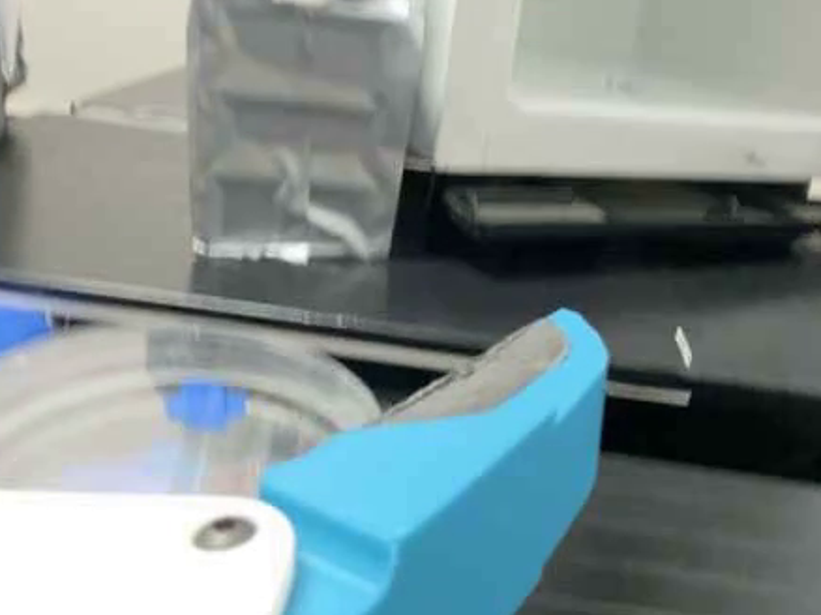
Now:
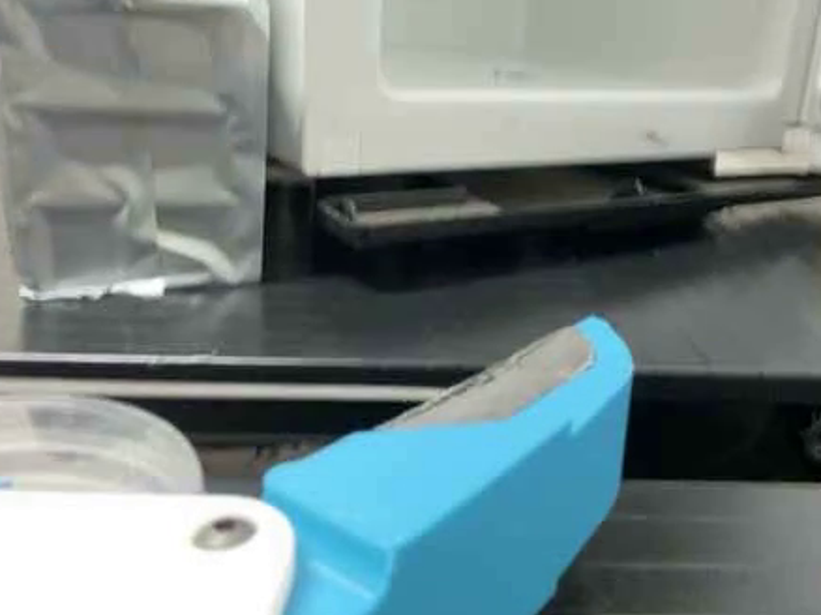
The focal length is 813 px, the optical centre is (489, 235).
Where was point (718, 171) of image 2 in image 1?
[812, 196]
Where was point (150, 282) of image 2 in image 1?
[298, 248]
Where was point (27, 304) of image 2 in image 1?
[197, 259]
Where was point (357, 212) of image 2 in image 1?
[477, 203]
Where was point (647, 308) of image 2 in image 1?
[729, 321]
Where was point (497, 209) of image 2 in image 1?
[600, 212]
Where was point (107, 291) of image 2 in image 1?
[263, 255]
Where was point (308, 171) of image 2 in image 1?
[438, 163]
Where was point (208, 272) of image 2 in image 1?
[346, 246]
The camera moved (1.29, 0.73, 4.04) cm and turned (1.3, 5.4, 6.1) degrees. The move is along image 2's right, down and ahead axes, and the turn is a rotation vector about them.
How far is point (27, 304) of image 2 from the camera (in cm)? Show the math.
In image 1: (197, 259)
Lens distortion: small
Corrected for the turn = (197, 259) rotated by (-1.3, -5.4, -6.1) degrees = (112, 315)
Shift in x = 112 − 27 = 85 px
Pixels from centre = 112 − 489 = -377 px
Depth = (focal length × move right − pixels from centre × move ahead) ÷ shift = (813 × 1.29 − (-377) × 4.04) ÷ 85 = (1048.77 − (-1523.08)) ÷ 85 = 2571.85 ÷ 85 = 30.3 cm
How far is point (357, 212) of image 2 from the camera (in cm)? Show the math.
In image 1: (477, 203)
Lens distortion: small
Corrected for the turn = (477, 203) rotated by (-1.3, -5.4, -6.1) degrees = (398, 227)
Shift in x = 398 − 357 = 41 px
Pixels from centre = 398 − 489 = -91 px
Depth = (focal length × move right − pixels from centre × move ahead) ÷ shift = (813 × 1.29 − (-91) × 4.04) ÷ 41 = (1048.77 − (-367.64)) ÷ 41 = 1416.41 ÷ 41 = 34.5 cm
